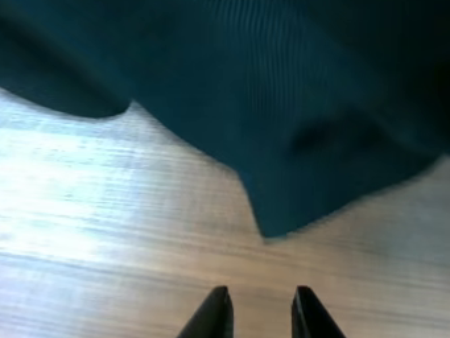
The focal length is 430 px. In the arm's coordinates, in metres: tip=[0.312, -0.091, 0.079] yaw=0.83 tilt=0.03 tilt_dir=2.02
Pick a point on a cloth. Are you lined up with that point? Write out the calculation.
Cloth: at (346, 48)
Where the gripper would land: (261, 156)
Gap right in the picture ≈ 0.030 m
Gap up in the picture ≈ 0.043 m
Picture right, in the arm's axes = (cos(yaw), sin(yaw)) = (cos(0.83), sin(0.83)) = (0.675, 0.738)
Picture up, in the arm's axes = (-sin(yaw), cos(yaw)) = (-0.738, 0.675)
Move = gap right · picture right + gap up · picture up = 0.030 · (0.675, 0.738) + 0.043 · (-0.738, 0.675) = (-0.011, 0.051) m
Goal = tip + move = (0.312, -0.091) + (-0.011, 0.051) = (0.301, -0.040) m
Length of the move = √((-0.011)² + 0.051²) = 0.052 m
Lined up (within 0.02 m)? 0.052 ≥ 0.02, so no
